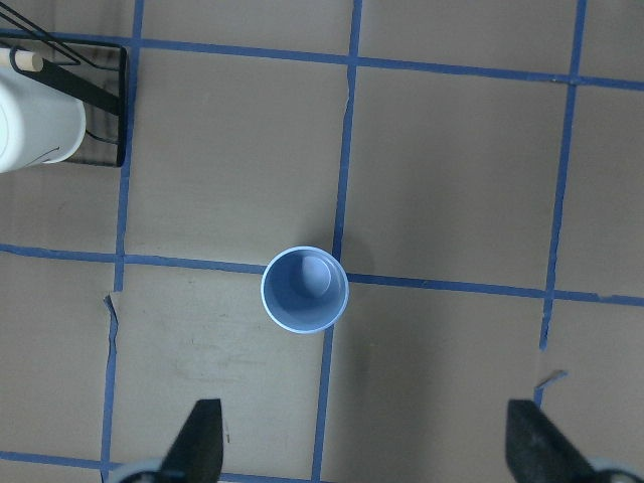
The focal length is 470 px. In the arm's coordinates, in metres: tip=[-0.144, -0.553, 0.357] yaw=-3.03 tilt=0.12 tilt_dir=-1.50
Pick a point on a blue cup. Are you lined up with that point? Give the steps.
Blue cup: at (305, 284)
Where the gripper would land: (339, 308)
Gap right in the image ≈ -0.035 m
Gap up in the image ≈ 0.016 m
Image right, in the arm's axes = (cos(yaw), sin(yaw)) = (cos(-3.03), sin(-3.03)) = (-0.994, -0.111)
Image up, in the arm's axes = (-sin(yaw), cos(yaw)) = (0.111, -0.994)
Move = gap right * image right + gap up * image up = -0.035 * (-0.994, -0.111) + 0.016 * (0.111, -0.994) = (0.037, -0.012) m
Target = tip + move = (-0.144, -0.553) + (0.037, -0.012) = (-0.107, -0.565) m
Length of the move = sqrt(0.037^2 + (-0.012)^2) = 0.039 m
Lined up (within 0.02 m)? 0.039 >= 0.02, so no
